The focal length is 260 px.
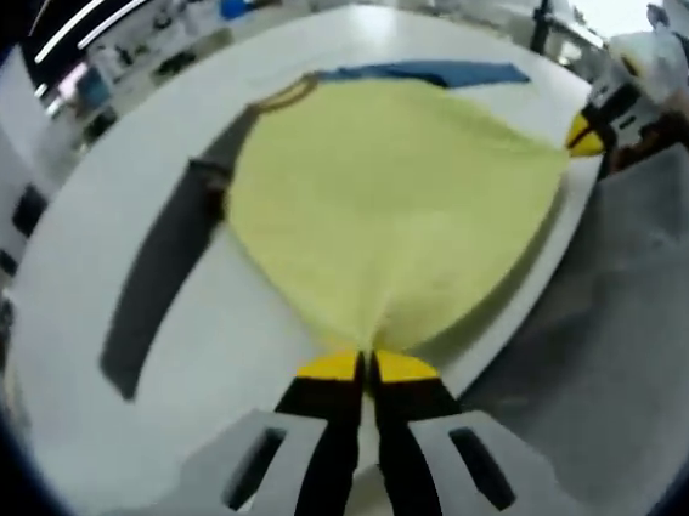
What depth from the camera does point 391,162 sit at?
25.4cm

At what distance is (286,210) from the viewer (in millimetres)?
242

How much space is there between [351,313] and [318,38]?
29.36 inches

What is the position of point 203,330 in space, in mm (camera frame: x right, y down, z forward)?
(-132, 69, 210)

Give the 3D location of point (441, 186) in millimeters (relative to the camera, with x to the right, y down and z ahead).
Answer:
(93, -68, 229)

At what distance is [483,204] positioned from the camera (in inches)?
8.29

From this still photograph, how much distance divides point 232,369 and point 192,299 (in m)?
0.085

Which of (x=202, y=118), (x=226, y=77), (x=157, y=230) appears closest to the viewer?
(x=157, y=230)

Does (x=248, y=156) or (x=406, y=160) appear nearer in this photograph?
(x=406, y=160)

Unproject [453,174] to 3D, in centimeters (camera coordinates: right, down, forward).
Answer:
(10.9, -8.4, 23.4)

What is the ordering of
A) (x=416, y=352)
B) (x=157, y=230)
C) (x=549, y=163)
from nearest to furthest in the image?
(x=416, y=352) → (x=549, y=163) → (x=157, y=230)

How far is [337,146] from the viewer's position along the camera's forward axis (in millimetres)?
278

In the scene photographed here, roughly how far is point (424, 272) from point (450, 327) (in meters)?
0.048

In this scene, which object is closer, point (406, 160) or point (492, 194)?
point (492, 194)

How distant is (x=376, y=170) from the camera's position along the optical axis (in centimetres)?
25.1

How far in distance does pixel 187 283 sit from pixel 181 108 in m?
0.488

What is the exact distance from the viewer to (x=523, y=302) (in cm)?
17.9

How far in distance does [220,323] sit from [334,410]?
17.9 centimetres

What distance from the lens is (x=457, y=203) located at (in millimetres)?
216

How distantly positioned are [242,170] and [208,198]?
0.054 metres

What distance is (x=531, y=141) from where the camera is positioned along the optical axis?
0.235 meters

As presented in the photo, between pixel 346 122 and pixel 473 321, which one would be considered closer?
pixel 473 321

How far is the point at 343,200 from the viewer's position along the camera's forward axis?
237mm
